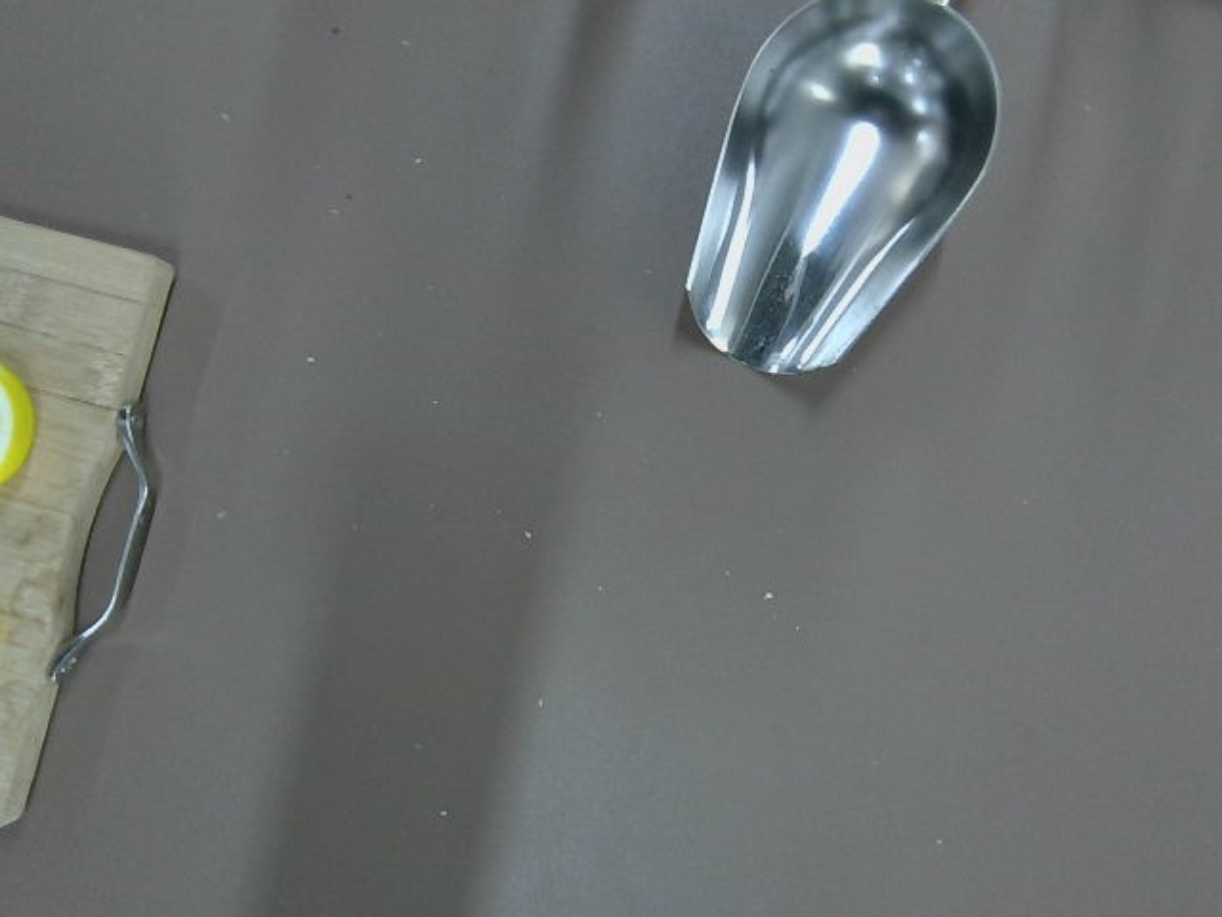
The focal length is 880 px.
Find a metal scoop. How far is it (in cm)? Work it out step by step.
Position in the image: (863, 125)
Edges: (724, 143), (950, 219)
Size in pixels = sqrt((950 - 724)^2 + (219 - 143)^2) = 238 px
Real size ≈ 9.2 cm
Depth = focal length * real size / size in pixels = 880 * 9.2 / 238 = 34.0 cm
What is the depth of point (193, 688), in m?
0.368
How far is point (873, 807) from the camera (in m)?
0.362
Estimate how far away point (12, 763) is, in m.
0.353
